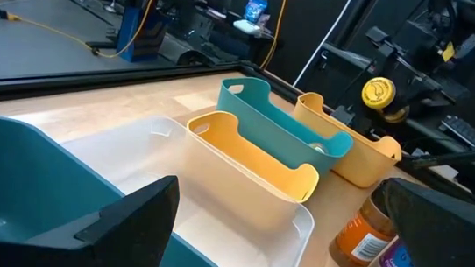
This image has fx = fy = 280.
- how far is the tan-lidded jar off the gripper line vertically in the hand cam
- Down by 5.4 in
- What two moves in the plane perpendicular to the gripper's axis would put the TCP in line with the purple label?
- Right by 5.7 in; down by 6.5 in
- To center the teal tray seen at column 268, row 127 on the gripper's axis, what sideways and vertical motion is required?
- Right by 0.6 in; down by 2.2 in
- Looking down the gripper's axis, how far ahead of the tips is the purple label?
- 5.5 in
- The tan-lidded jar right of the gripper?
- Yes
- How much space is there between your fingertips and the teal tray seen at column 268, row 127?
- 10.5 in
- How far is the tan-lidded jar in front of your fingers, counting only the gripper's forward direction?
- 5.8 in
